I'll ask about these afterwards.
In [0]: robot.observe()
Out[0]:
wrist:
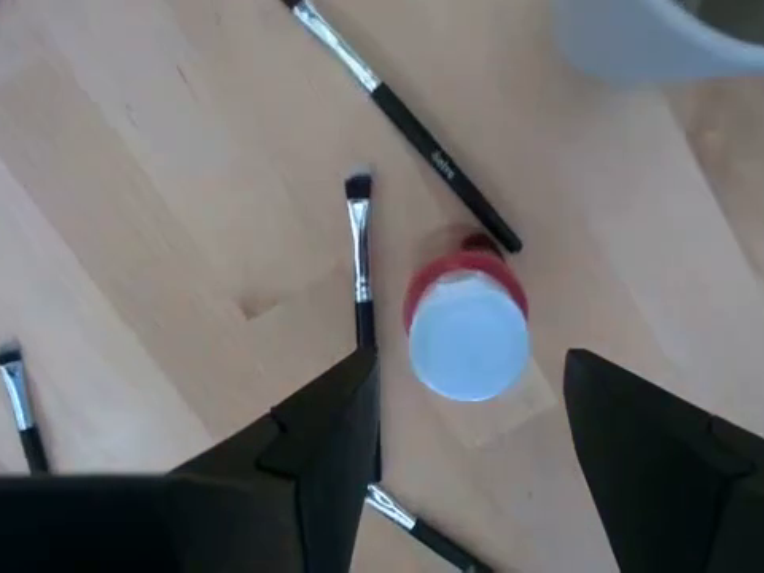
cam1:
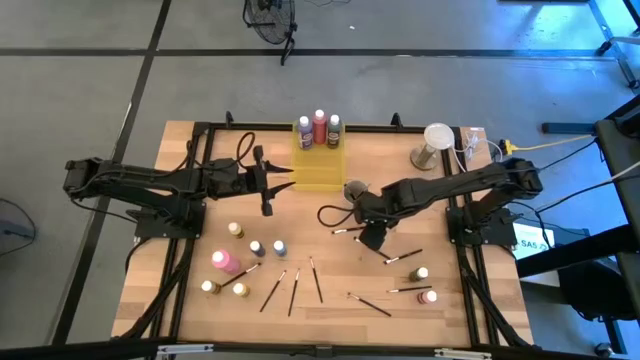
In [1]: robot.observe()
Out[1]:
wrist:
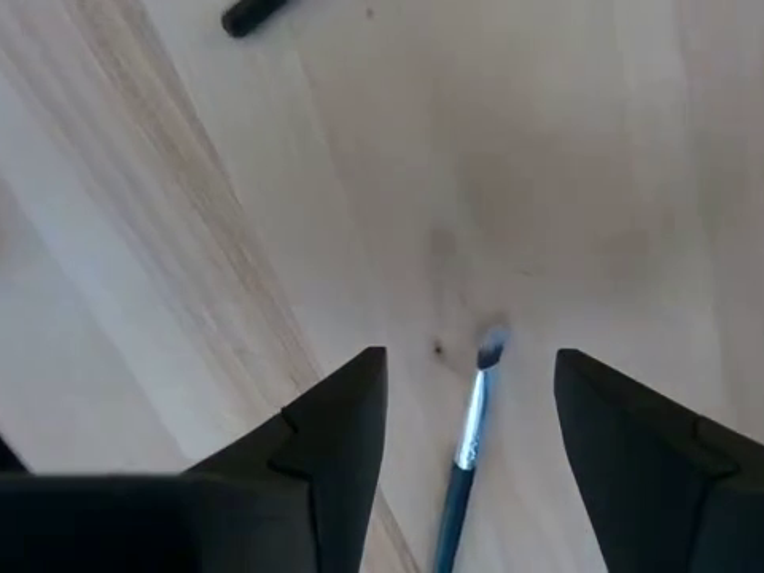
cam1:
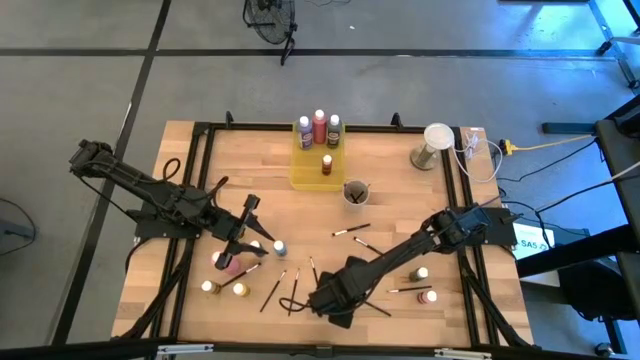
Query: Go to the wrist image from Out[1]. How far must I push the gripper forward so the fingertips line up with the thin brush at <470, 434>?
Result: 1.6 cm along the approach axis.
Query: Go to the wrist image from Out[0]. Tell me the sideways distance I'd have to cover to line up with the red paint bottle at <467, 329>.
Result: Around 0.2 cm to the left.
